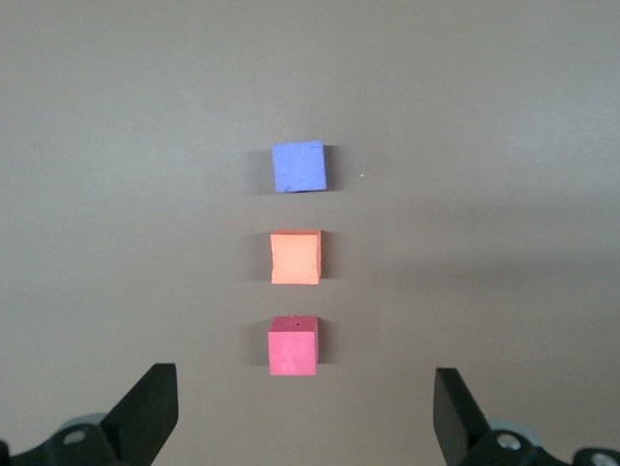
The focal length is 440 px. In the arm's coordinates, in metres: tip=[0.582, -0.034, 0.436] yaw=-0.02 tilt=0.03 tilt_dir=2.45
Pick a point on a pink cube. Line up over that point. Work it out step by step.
Pink cube: at (293, 334)
Going straight down, the gripper lands at: (333, 249)
Offset right in the image ≈ -0.052 m
Offset up in the image ≈ -0.103 m
Image right, in the arm's axes = (cos(yaw), sin(yaw)) = (cos(-0.02), sin(-0.02)) = (1.000, -0.020)
Image up, in the arm's axes = (-sin(yaw), cos(yaw)) = (0.020, 1.000)
Move = offset right · image right + offset up · image up = -0.052 · (1.000, -0.020) + (-0.103) · (0.020, 1.000) = (-0.054, -0.102) m
New position = tip + move = (0.582, -0.034) + (-0.054, -0.102) = (0.528, -0.136) m
Distance to move = √((-0.054)² + (-0.102)²) = 0.115 m
Lined up to begin with (within 0.02 m)? 0.115 ≥ 0.02, so no
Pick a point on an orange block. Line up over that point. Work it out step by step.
Orange block: at (297, 247)
Going straight down, the gripper lands at: (333, 249)
Offset right in the image ≈ -0.043 m
Offset up in the image ≈ 0.010 m
Image right, in the arm's axes = (cos(yaw), sin(yaw)) = (cos(-0.02), sin(-0.02)) = (1.000, -0.020)
Image up, in the arm's axes = (-sin(yaw), cos(yaw)) = (0.020, 1.000)
Move = offset right · image right + offset up · image up = -0.043 · (1.000, -0.020) + 0.010 · (0.020, 1.000) = (-0.043, 0.011) m
New position = tip + move = (0.582, -0.034) + (-0.043, 0.011) = (0.539, -0.023) m
Distance to move = √((-0.043)² + 0.011²) = 0.044 m
Lined up to begin with (within 0.02 m)? 0.044 ≥ 0.02, so no
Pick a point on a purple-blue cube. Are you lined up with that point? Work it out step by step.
Purple-blue cube: at (299, 163)
Going straight down, the gripper lands at: (333, 249)
Offset right in the image ≈ -0.037 m
Offset up in the image ≈ 0.113 m
Image right, in the arm's axes = (cos(yaw), sin(yaw)) = (cos(-0.02), sin(-0.02)) = (1.000, -0.020)
Image up, in the arm's axes = (-sin(yaw), cos(yaw)) = (0.020, 1.000)
Move = offset right · image right + offset up · image up = -0.037 · (1.000, -0.020) + 0.113 · (0.020, 1.000) = (-0.035, 0.114) m
New position = tip + move = (0.582, -0.034) + (-0.035, 0.114) = (0.547, 0.080) m
Distance to move = √((-0.035)² + 0.114²) = 0.119 m
Lined up (within 0.02 m)? 0.119 ≥ 0.02, so no
